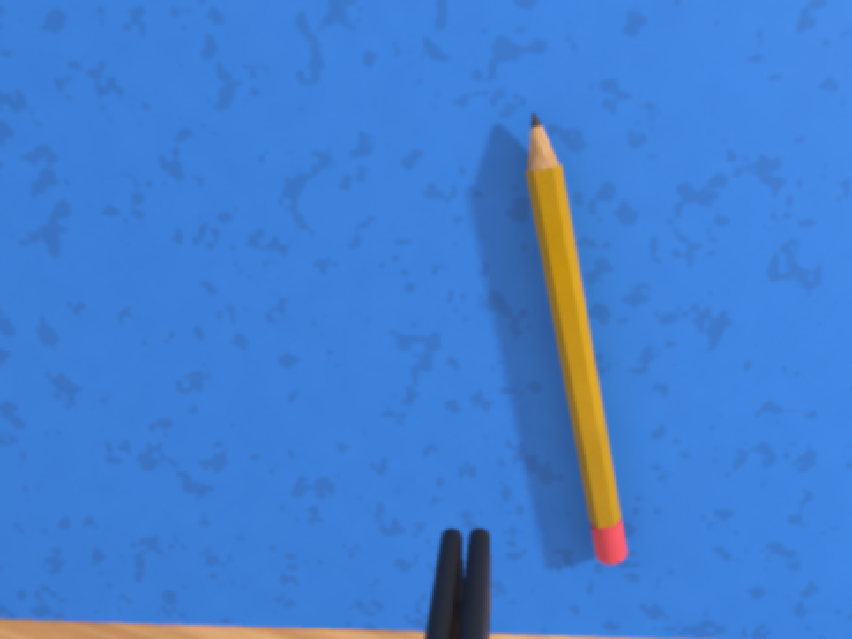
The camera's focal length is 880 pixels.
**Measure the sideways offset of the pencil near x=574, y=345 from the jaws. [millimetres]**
24 mm right

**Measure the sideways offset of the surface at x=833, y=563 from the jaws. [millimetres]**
101 mm right

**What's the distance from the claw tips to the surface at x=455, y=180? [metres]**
0.099 m

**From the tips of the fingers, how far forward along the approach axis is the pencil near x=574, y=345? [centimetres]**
6.8 cm

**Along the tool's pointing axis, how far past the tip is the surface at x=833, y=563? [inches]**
3.0 in

